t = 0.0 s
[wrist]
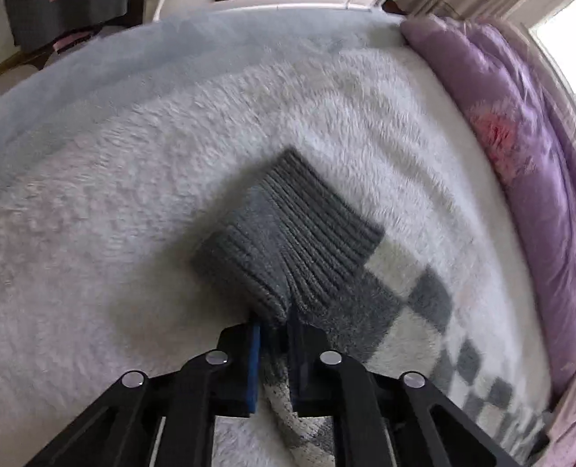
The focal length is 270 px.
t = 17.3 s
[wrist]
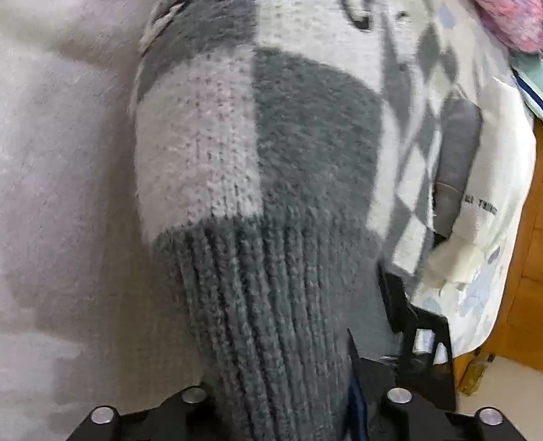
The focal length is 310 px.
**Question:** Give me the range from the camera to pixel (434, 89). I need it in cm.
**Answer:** Approx. 37.3 cm.

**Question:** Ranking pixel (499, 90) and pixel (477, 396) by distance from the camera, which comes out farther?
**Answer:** Pixel (477, 396).

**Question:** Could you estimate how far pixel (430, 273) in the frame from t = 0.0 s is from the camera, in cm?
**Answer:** Approx. 16.0 cm.

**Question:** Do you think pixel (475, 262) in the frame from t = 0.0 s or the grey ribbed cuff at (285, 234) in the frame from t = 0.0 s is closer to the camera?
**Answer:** The grey ribbed cuff at (285, 234) in the frame from t = 0.0 s.

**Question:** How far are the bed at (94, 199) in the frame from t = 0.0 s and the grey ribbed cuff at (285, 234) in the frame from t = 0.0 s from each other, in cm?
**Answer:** Approx. 8.8 cm.

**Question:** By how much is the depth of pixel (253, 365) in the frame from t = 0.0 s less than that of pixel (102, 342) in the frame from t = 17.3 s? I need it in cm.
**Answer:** 11.8 cm.

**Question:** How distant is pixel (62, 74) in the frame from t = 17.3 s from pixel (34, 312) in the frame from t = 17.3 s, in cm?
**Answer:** Approx. 16.1 cm.

